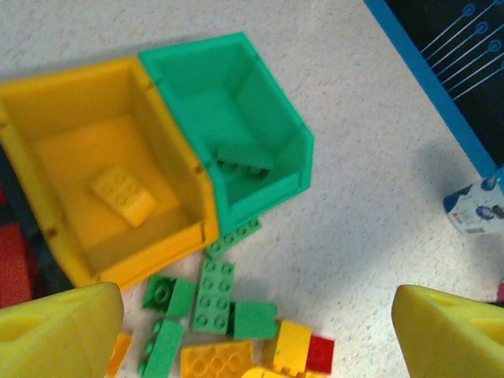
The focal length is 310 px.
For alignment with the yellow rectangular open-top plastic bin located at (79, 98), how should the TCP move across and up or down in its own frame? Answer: left 16 centimetres, up 2 centimetres
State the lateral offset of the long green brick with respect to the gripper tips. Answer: left 2 centimetres
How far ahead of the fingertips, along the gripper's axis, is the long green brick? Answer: roughly 19 centimetres
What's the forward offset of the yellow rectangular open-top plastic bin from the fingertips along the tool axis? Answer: roughly 21 centimetres
